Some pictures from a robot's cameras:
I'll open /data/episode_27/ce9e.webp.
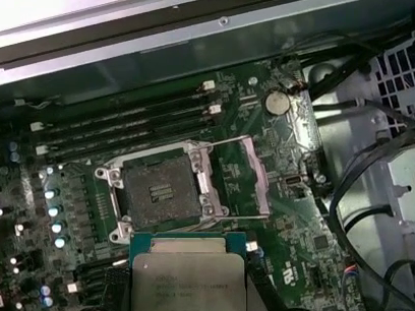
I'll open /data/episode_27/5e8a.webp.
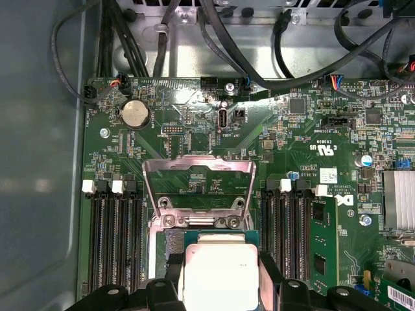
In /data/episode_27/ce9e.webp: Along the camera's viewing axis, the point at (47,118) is 33.2 cm out.
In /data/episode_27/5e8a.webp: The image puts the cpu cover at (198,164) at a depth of 19.2 cm.
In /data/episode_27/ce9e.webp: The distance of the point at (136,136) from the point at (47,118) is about 7.8 cm.
